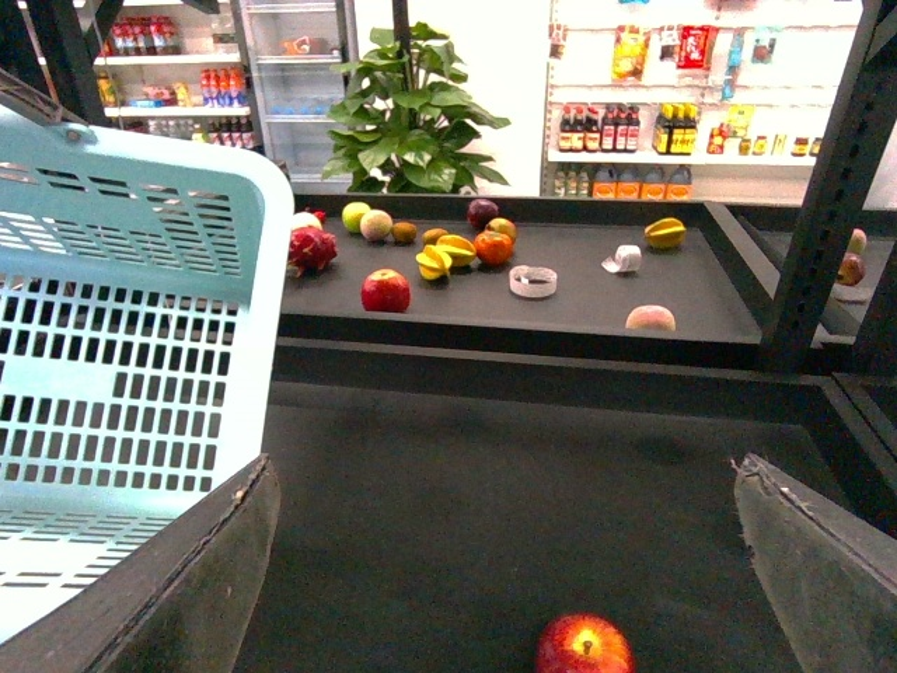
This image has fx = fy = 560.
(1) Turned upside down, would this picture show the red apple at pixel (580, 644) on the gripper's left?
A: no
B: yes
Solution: B
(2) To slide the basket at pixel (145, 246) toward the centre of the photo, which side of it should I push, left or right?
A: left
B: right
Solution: A
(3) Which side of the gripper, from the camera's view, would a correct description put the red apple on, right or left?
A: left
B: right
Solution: B
